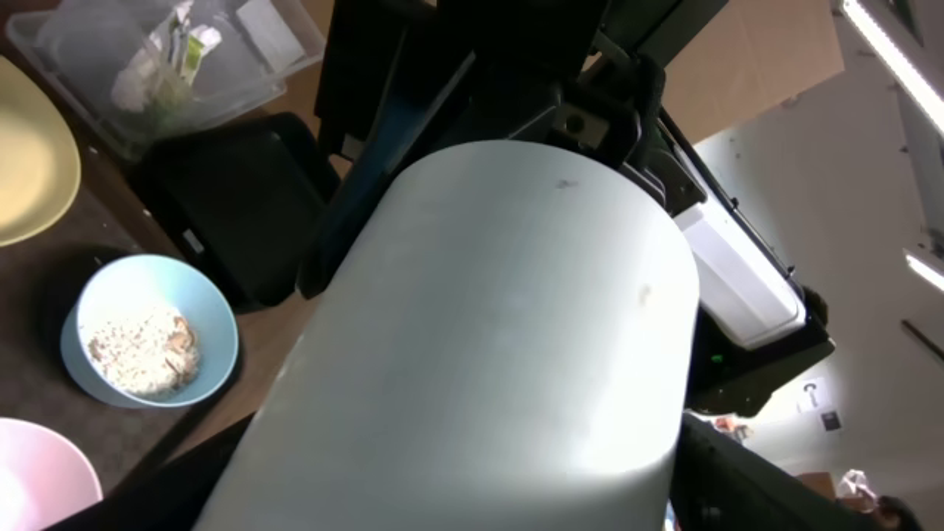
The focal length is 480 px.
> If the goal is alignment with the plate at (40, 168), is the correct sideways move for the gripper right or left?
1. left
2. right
1
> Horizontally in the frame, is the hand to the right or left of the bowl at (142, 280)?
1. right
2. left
1
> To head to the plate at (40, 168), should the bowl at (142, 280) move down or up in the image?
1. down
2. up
2
